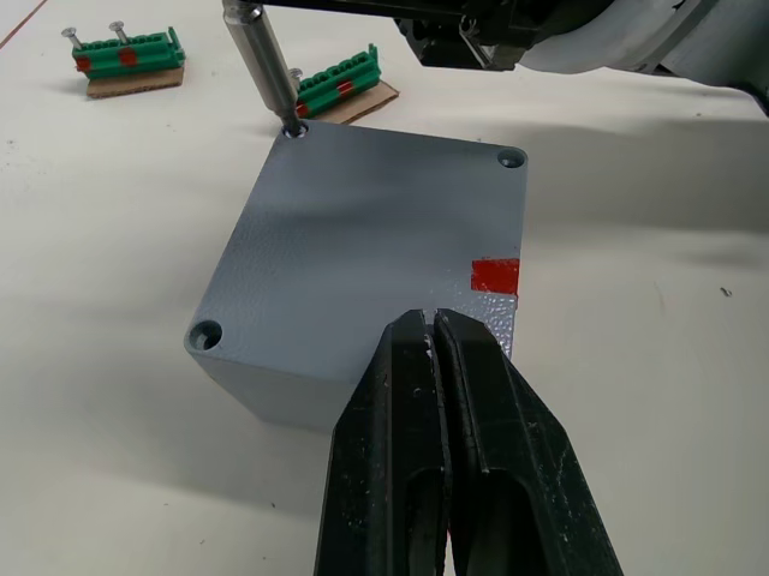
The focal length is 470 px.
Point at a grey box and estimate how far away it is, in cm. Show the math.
Location: (364, 227)
Opposite edges: (219, 262), (516, 300)
Apparent size = sqrt((516 - 219)^2 + (300 - 262)^2) = 299 px
Real size: about 6.9 cm
Depth = focal length * real size / apparent size = 470 * 6.9 / 299 = 10.8 cm
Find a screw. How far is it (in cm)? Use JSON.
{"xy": [67, 33], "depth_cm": 21.2}
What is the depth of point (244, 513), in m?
0.133
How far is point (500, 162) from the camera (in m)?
0.132
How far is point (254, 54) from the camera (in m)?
0.110
